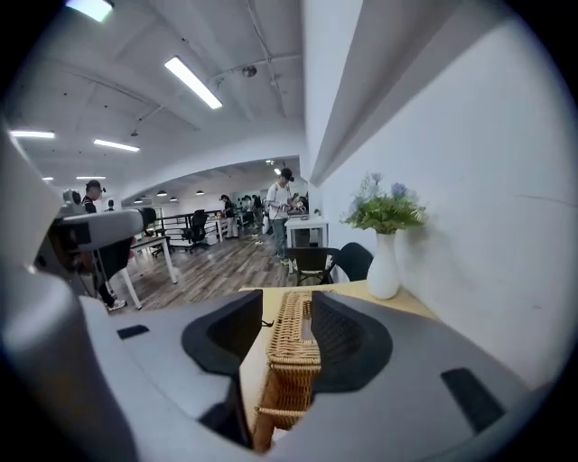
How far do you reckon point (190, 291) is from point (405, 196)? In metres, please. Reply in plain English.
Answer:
As the crow flies, point (190, 291) to point (405, 196) is 2.26 m.
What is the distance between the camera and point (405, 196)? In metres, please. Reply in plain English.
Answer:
Point (405, 196) is at a depth of 0.24 m.
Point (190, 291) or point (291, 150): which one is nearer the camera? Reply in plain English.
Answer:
Comparing point (190, 291) with point (291, 150), the nearer to the camera is point (190, 291).
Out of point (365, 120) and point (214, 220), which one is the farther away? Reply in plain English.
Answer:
Checking point (365, 120) against point (214, 220), the farther from the camera turns out to be point (214, 220).
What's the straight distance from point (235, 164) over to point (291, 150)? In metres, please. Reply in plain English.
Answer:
distance from point (235, 164) to point (291, 150) is roughly 1.37 m
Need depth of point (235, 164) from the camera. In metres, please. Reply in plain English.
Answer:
The camera sees point (235, 164) at a depth of 2.99 m.
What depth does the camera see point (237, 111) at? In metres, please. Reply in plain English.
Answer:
Point (237, 111) sits 2.44 m from the camera.
